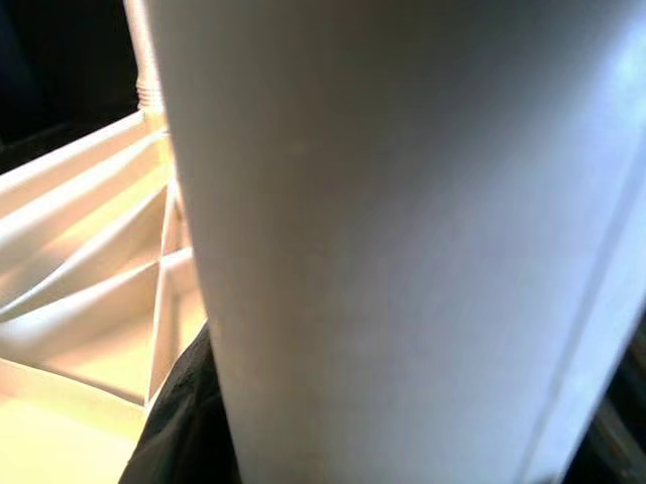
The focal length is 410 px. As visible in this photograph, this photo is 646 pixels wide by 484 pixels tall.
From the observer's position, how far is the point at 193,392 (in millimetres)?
64

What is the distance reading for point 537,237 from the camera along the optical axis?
1.84 inches

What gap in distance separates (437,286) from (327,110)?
0.024 metres

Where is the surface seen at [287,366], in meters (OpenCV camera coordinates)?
(-0.005, 0.018, 0.055)

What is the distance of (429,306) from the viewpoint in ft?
0.162

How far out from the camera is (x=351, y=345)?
0.052m

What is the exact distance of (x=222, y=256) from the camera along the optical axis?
0.053m

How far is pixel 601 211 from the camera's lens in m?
0.047

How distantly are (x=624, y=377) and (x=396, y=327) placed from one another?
3.9 cm

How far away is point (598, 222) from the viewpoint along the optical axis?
48mm

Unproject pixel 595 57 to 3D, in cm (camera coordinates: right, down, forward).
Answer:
(2.7, -1.8, 4.0)

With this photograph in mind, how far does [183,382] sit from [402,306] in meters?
0.040

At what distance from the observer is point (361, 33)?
3.9 cm

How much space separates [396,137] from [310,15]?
1.5cm

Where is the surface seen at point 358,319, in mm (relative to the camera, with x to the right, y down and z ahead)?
(4, 10, 51)

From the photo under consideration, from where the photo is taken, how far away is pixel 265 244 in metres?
0.049
